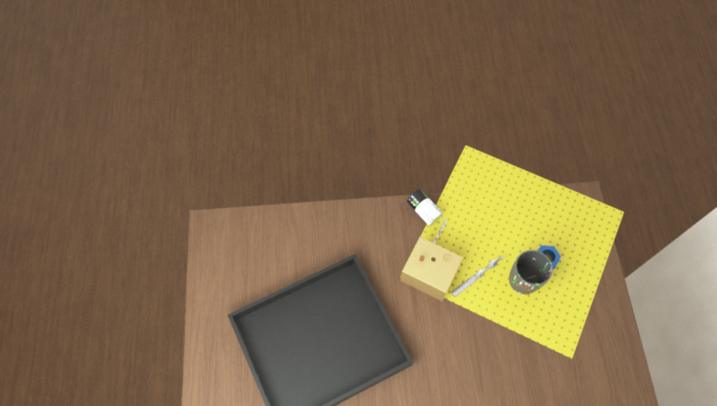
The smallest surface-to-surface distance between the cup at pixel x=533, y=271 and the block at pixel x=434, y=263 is 0.082 meters.
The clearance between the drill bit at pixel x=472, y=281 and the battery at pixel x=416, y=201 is 0.114 meters.
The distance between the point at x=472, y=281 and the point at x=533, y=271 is 0.112 meters.
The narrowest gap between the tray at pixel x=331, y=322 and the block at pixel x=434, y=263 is 0.052 meters.
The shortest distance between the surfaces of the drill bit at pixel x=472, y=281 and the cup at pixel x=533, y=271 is 0.021 meters.
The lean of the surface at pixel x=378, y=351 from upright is 90°.
